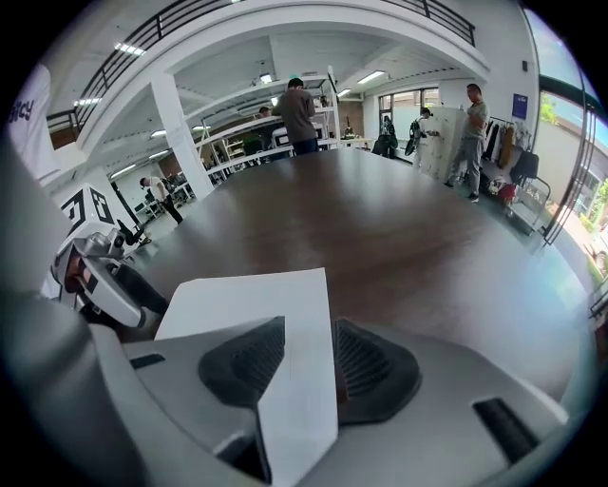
Q1. How do the point at (345, 295) and the point at (324, 217) compare, which is closer to the camera?
A1. The point at (345, 295)

Q2. Work out how far the point at (242, 185) is from the camera's viewpoint.
A2. 527 millimetres

Q3. What's the depth to the point at (290, 145)?
A3. 1634 millimetres

